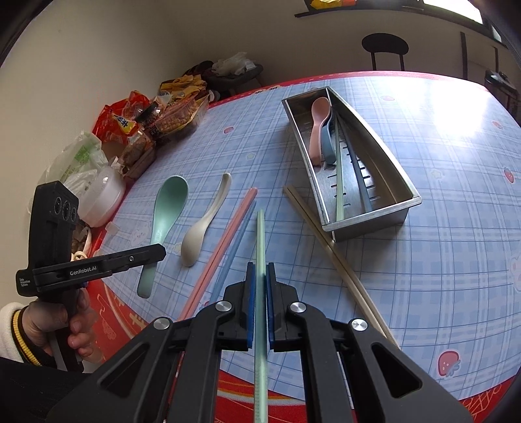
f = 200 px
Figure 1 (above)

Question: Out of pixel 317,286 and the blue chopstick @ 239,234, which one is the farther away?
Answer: the blue chopstick @ 239,234

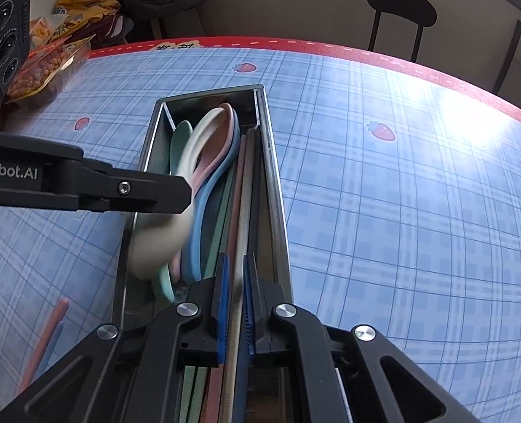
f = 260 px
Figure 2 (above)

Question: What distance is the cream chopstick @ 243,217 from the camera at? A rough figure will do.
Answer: 16 cm

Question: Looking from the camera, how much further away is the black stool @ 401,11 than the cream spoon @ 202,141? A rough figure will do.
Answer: 38 cm

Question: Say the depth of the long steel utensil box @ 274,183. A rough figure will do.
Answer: 15 cm

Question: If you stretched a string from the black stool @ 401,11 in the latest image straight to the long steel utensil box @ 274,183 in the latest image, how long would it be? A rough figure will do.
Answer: 88 cm

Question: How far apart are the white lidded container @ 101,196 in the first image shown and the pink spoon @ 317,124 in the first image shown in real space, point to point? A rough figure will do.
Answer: 56 cm

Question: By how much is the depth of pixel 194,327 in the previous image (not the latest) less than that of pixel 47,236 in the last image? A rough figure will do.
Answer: 12 cm

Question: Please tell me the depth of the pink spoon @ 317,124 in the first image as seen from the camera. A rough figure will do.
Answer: 27 cm

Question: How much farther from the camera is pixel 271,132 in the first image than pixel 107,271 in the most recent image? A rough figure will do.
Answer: 18 cm

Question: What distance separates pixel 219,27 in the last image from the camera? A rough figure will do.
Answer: 92 cm

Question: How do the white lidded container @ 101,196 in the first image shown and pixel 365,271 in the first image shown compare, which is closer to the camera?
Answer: pixel 365,271 in the first image shown

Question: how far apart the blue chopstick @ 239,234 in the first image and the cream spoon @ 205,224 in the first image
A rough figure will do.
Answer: 5 cm

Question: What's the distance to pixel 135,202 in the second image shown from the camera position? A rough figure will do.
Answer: 10 cm

